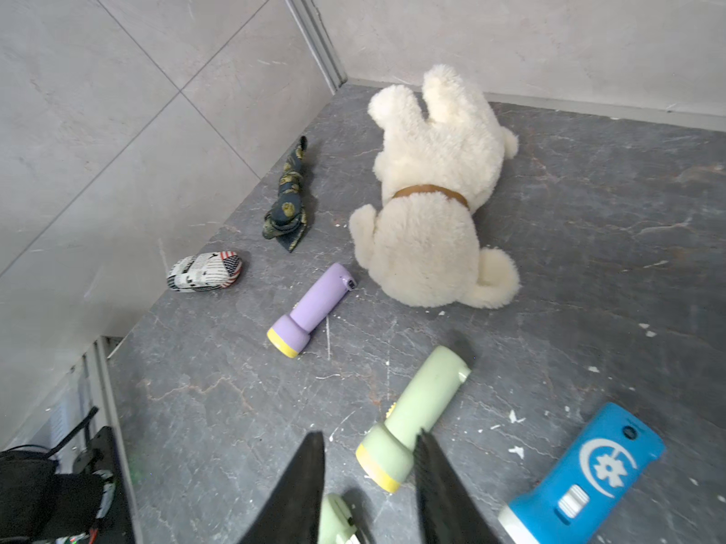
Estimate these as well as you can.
**In this image, which is closer: the printed pouch located at 205,270 or the surface at 540,373? Return JSON.**
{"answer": "surface at 540,373"}

**In this image, which is closer: the surface at 704,142 or the rolled cloth located at 290,192? Return JSON.**
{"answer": "surface at 704,142"}

**In this image, which is closer: the surface at 428,151 or the surface at 184,44? Return JSON.**
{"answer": "surface at 428,151"}

**In this image, which is closer: the surface at 177,347 or the surface at 620,206? Return JSON.**
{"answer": "surface at 620,206"}

**Has the cream plush dog located at 433,212 got more than 40 cm of space between it and the camera? Return JSON.**
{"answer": false}

**What's the z-distance of the surface at 722,435 from the camera? Report lengths in cm. Return JSON.**
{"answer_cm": 19.8}

**Straight-line distance, the rolled cloth located at 290,192 to the printed pouch located at 205,270? Report lengths in cm. Return JSON.**
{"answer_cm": 18.3}

